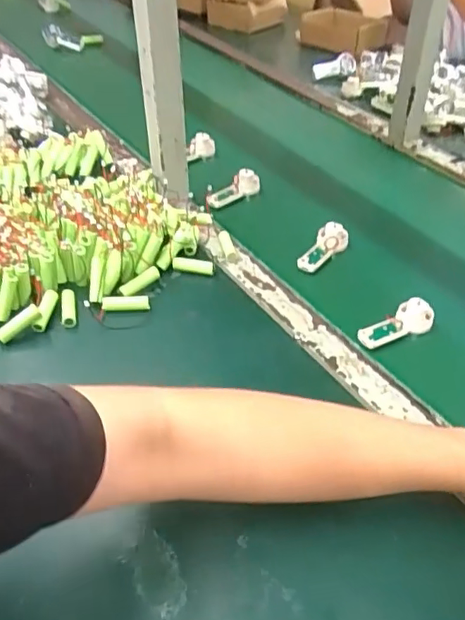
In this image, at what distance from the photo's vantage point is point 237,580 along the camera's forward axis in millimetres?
380

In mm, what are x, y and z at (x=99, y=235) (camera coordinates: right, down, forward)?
(-147, -74, 657)

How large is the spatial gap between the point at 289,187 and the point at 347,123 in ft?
1.130

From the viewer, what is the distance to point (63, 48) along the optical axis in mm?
1444

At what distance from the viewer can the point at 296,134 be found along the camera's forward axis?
3.911ft

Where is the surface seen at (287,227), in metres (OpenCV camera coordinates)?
(0.080, -0.102, 0.793)

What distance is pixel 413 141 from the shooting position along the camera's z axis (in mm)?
996

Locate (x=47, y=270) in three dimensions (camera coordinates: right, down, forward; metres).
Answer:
(-0.200, -0.035, 0.633)

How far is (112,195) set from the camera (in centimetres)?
71.4

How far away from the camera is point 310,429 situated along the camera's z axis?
1.260 ft

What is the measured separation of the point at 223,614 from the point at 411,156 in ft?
2.778

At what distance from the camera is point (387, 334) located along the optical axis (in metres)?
0.598

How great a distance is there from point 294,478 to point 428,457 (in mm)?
98

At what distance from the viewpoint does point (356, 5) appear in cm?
159.0

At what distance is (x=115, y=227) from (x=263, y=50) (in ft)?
3.736

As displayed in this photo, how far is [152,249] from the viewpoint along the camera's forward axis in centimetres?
67.0
